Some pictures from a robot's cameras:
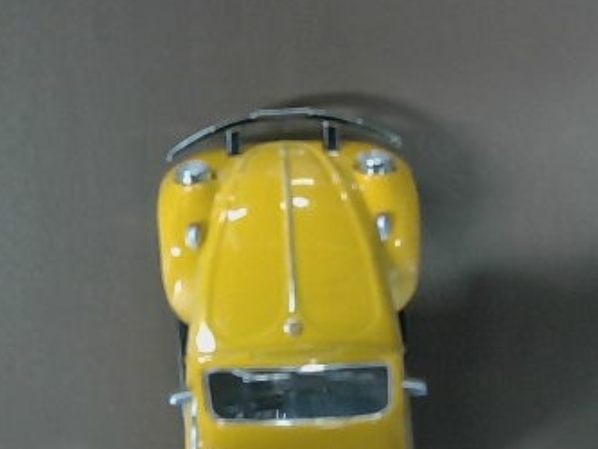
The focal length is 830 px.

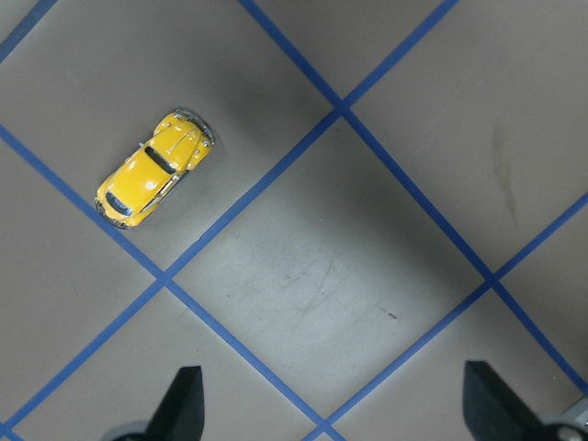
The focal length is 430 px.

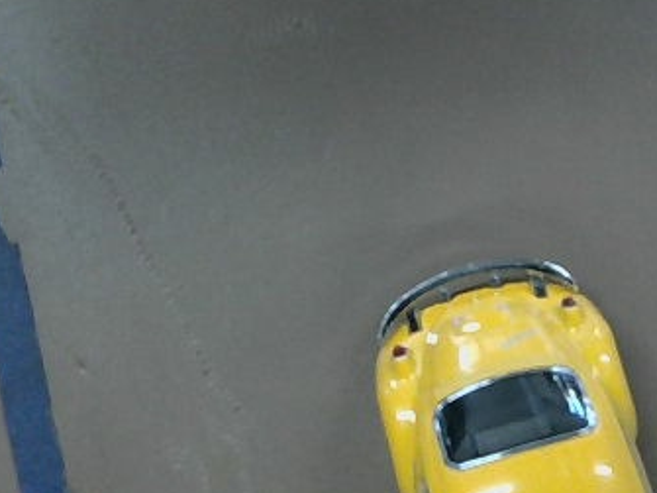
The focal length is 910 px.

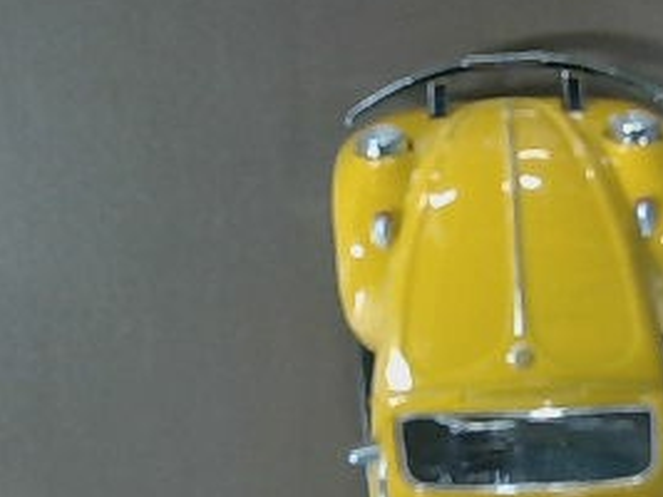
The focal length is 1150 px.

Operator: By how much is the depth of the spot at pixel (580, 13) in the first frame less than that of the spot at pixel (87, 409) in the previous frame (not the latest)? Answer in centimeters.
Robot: 3.2
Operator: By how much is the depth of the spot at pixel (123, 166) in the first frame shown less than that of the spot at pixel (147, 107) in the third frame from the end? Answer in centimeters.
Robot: 22.1
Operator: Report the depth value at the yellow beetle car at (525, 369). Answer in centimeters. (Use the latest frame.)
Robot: 13.5
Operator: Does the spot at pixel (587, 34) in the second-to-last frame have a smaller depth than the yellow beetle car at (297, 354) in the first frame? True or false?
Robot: False
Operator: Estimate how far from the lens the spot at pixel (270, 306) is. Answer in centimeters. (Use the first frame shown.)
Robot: 13.9
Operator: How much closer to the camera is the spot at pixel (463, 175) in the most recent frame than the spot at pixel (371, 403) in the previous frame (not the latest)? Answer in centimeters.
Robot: 5.1
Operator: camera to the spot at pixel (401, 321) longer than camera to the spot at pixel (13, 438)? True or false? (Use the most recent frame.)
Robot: False
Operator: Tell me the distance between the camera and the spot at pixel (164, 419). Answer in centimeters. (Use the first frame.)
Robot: 17.6
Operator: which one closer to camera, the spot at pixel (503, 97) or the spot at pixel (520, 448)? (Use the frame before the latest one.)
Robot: spot at pixel (520, 448)
